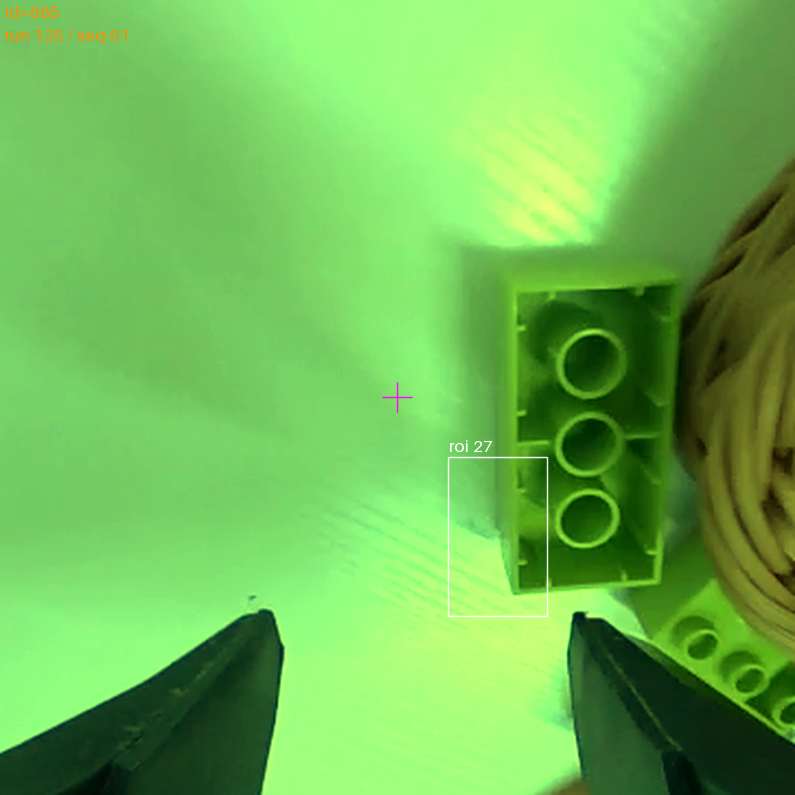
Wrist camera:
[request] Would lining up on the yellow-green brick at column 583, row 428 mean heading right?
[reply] Yes.
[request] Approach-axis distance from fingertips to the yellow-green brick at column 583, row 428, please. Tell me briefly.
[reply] 4.2 cm ahead.
